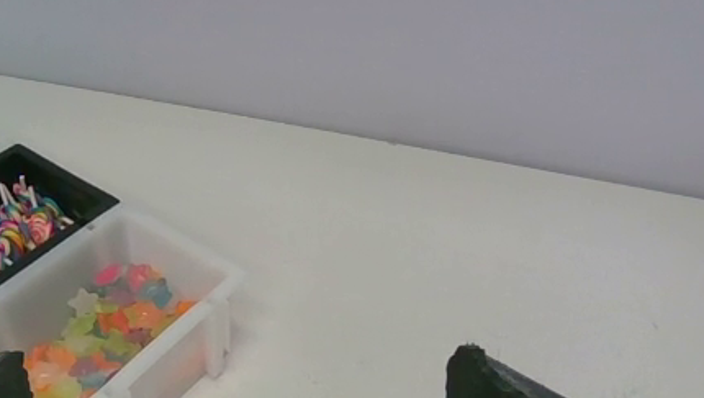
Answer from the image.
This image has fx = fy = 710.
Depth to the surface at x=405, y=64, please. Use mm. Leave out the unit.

662

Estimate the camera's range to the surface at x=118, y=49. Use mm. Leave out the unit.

716

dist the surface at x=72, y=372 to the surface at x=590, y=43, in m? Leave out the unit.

0.476

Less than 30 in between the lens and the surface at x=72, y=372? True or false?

true

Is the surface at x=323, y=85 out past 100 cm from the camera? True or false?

false

